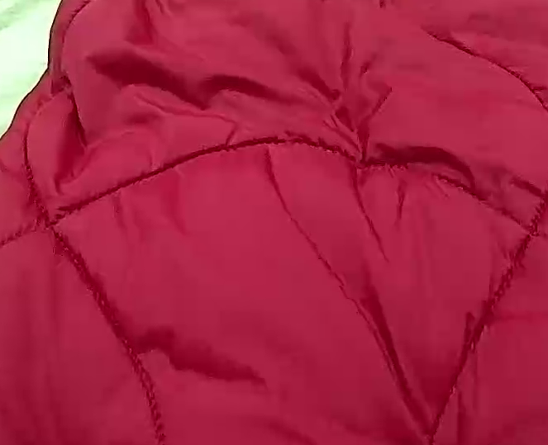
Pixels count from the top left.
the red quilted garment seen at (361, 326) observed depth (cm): 11.9
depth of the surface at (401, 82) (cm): 17.0
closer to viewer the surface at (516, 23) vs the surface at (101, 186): surface at (101, 186)
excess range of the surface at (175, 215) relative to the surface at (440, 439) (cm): 3.0
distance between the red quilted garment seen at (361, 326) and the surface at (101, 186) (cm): 8.4
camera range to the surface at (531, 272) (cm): 12.5
